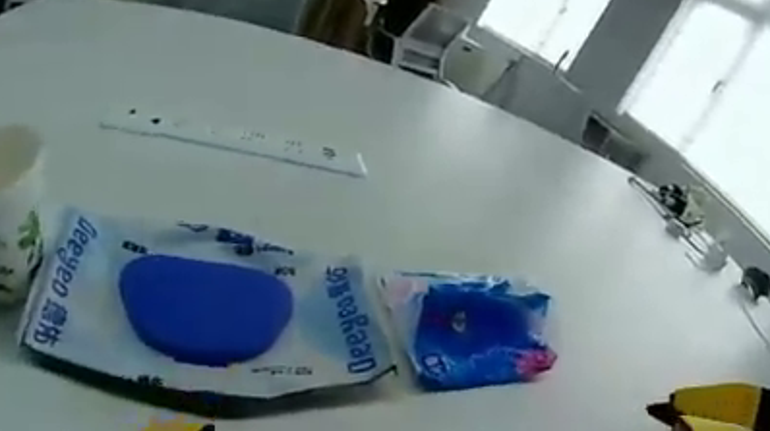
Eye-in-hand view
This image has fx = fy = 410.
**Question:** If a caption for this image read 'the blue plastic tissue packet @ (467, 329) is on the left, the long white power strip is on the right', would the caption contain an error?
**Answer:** Yes.

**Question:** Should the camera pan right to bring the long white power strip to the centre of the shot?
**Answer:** No.

